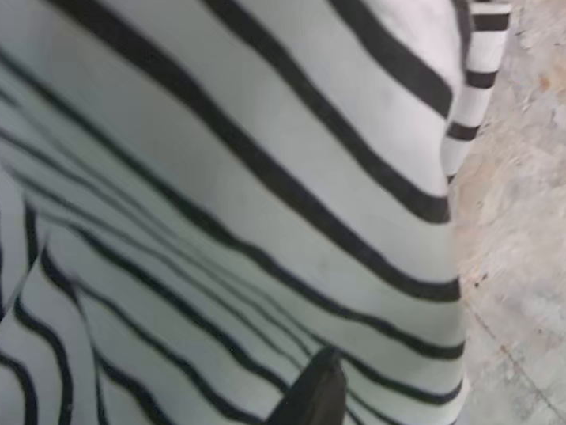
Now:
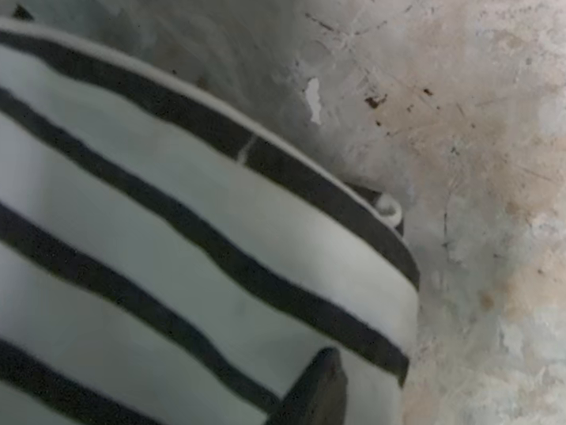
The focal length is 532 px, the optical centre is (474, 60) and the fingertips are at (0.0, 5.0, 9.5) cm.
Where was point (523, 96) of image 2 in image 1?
out of view
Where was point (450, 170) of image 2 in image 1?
out of view
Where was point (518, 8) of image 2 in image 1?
out of view
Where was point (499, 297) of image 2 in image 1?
[555, 79]
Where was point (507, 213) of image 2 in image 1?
out of view
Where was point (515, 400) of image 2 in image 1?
[556, 171]
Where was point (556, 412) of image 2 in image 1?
out of view
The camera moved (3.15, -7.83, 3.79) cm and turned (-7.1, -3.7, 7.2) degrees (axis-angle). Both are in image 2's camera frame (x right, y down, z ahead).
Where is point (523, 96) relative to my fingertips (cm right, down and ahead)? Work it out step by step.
Same point in image 1: out of view, so can't triangulate
Depth by eye ≈ 12.7 cm
Right of the camera = (x − centre x) × depth / focal length = (523 − 474) × 12.7 / 532 = 1.2 cm
Down from the camera = (y − centre y) × depth / focal length = (96 − 60) × 12.7 / 532 = 0.9 cm
Offset = (right, down, depth) − fingertips = (1.2, 0.9, 12.7) − (0.0, 5.0, 9.5) = (1.2, -4.1, 3.2) cm
Would the fingertips close on that exact spot? no
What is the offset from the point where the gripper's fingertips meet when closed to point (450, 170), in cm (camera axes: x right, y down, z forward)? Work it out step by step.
Same point in image 1: out of view, so can't triangulate
Depth by eye ≈ 13.5 cm
Right of the camera ≈ -0.6 cm
Down from the camera ≈ 2.6 cm
Offset = (right, down, depth) − fingertips = (-0.6, 2.6, 13.5) − (0.0, 5.0, 9.5) = (-0.6, -2.4, 4.0) cm
Would the fingertips close on that exact spot? no
